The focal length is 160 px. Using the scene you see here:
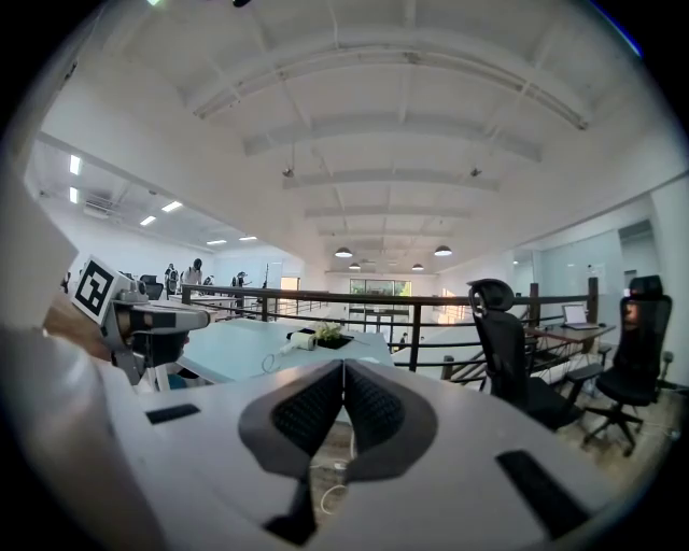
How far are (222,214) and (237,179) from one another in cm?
75.2

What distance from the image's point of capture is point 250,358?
54.6 cm

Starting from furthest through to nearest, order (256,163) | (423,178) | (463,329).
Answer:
(423,178) → (256,163) → (463,329)

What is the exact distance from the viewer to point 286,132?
214.9 centimetres

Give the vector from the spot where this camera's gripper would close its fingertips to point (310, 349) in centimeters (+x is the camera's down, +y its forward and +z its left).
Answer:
(28.7, 61.1, 16.3)

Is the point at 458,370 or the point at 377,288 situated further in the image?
the point at 377,288

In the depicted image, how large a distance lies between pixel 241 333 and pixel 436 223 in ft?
20.654

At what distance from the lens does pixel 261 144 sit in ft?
7.524

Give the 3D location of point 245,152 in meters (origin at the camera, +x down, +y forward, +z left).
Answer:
(-2.407, 2.369, 1.940)

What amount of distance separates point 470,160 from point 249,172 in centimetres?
460.8

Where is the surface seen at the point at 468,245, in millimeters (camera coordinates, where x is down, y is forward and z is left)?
(-1053, 4677, -4113)

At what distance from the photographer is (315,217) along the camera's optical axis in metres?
5.332

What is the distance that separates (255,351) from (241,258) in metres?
6.793

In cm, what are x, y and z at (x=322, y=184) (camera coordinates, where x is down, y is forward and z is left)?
(-227.2, 364.4, 59.7)

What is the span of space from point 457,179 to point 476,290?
398.0 centimetres

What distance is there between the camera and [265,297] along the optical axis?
150.9 centimetres

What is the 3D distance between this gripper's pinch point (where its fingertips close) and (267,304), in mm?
1622

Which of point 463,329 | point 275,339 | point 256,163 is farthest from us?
point 256,163

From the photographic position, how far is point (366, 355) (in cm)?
69.9

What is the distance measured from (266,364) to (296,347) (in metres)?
0.203

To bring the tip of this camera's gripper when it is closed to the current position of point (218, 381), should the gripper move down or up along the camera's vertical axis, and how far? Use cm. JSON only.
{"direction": "down", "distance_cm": 28.4}

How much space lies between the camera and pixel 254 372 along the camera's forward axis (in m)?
0.449

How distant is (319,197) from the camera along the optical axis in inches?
177.36

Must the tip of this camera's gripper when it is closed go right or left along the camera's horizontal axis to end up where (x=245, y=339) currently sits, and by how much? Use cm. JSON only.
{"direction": "left", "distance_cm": 54.2}

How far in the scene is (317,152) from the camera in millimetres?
2753

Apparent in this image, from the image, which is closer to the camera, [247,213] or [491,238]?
[247,213]

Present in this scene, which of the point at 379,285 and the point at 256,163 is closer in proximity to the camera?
the point at 256,163
